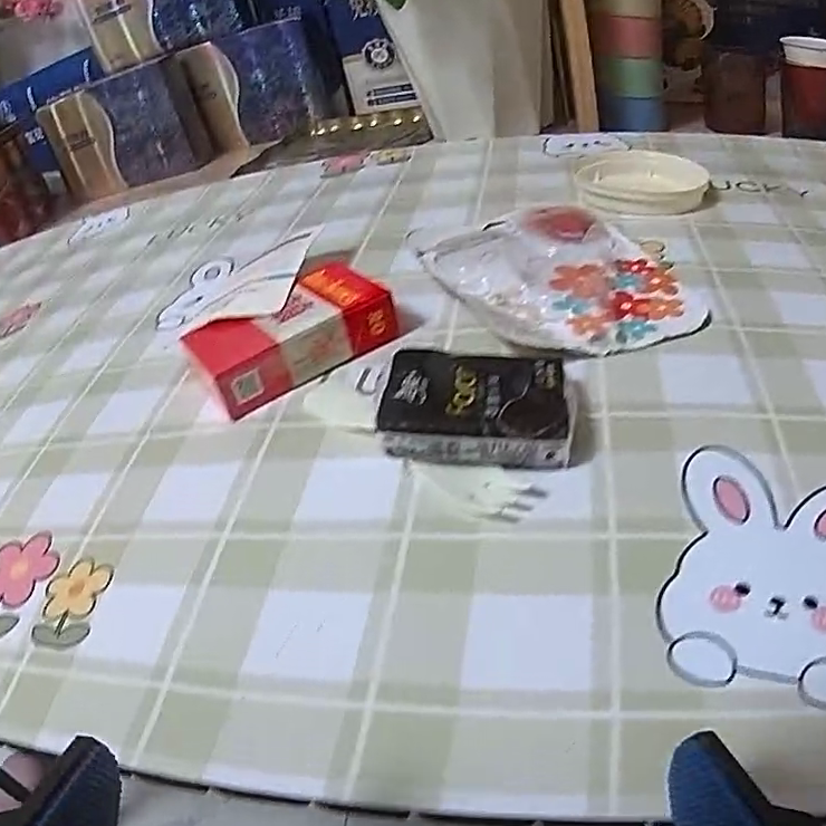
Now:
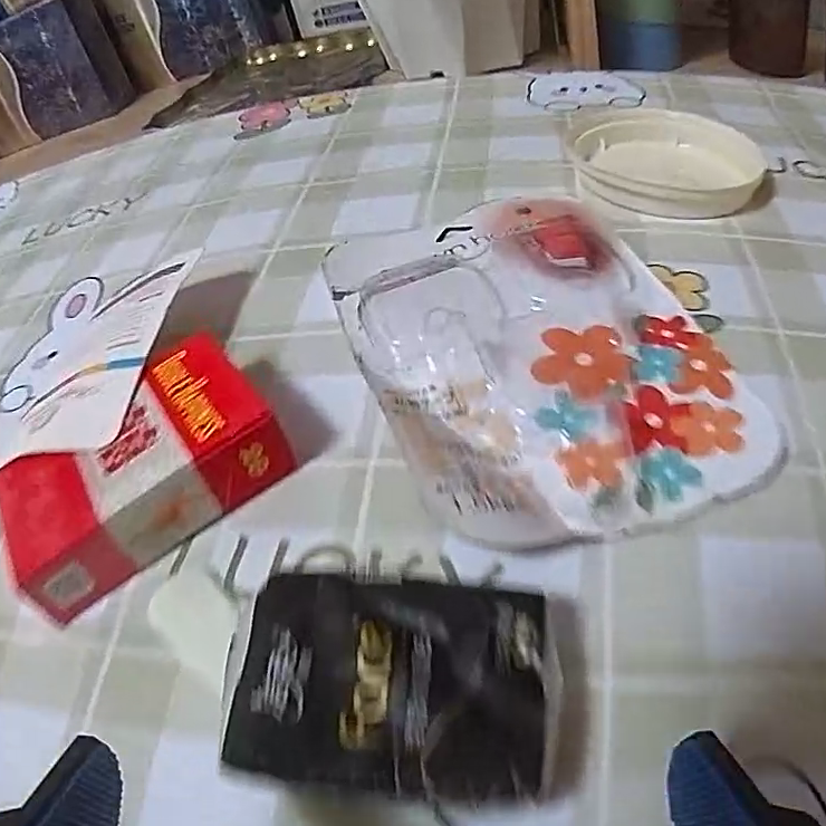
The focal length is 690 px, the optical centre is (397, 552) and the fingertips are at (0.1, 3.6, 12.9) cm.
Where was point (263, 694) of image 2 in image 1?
[401, 393]
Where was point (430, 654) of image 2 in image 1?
[498, 380]
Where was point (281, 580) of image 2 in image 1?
[406, 352]
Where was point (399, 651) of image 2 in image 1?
[480, 378]
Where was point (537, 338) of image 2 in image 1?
[552, 270]
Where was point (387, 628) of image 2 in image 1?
[473, 369]
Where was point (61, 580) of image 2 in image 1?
[244, 380]
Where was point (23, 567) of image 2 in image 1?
[219, 367]
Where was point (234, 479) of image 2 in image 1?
[363, 333]
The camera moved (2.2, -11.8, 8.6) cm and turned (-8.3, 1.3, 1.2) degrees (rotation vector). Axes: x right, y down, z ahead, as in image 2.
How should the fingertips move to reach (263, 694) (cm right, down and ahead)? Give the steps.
Same point in image 1: (401, 393)
Lens distortion: small
With the camera's turn undone = (401, 393) rotated by (8.3, -1.3, -1.2) degrees = (381, 283)
Shift in y = 283 − 694 = -411 px
Pixels from centre = 283 − 552 = -269 px
Depth = (focal length × move down − pixels from centre × move ahead) ÷ shift = (690 × (-11.8) − (-269) × 8.6) ÷ (-411) = (-8142 − (-2313.4)) ÷ (-411) = -5828.6 ÷ (-411) = 14.2 cm
Right of the camera = (x − centre x) × depth ÷ focal length = (263 − 397) × 14.2 ÷ 690 = -2.8 cm
Down from the camera = (y − centre y) × depth ÷ focal length = (694 − 552) × 14.2 ÷ 690 = 2.9 cm
From the fingertips = (right, down, depth) − fingertips = (-2.8, 2.9, 14.2) − (0.1, 3.6, 12.9) = (-2.9, -0.7, 1.3) cm
Is that point where the fingertips would close? maybe
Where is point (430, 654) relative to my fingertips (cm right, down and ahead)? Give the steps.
Same point in image 1: (498, 380)
Lens distortion: small
With the camera's turn undone = (498, 380) rotated by (8.3, -1.3, -1.2) degrees = (482, 268)
Shift in y = 268 − 654 = -386 px
Pixels from centre = 268 − 552 = -284 px
Depth = (focal length × move down − pixels from centre × move ahead) ÷ shift = (690 × (-11.8) − (-284) × 8.6) ÷ (-386) = (-8142 − (-2442.4)) ÷ (-386) = -5699.6 ÷ (-386) = 14.8 cm
Right of the camera = (x − centre x) × depth ÷ focal length = (430 − 397) × 14.8 ÷ 690 = 0.7 cm
Down from the camera = (y − centre y) × depth ÷ focal length = (654 − 552) × 14.8 ÷ 690 = 2.2 cm
From the fingertips = (right, down, depth) − fingertips = (0.7, 2.2, 14.8) − (0.1, 3.6, 12.9) = (0.6, -1.4, 1.9) cm
Is that point where the fingertips would close? no
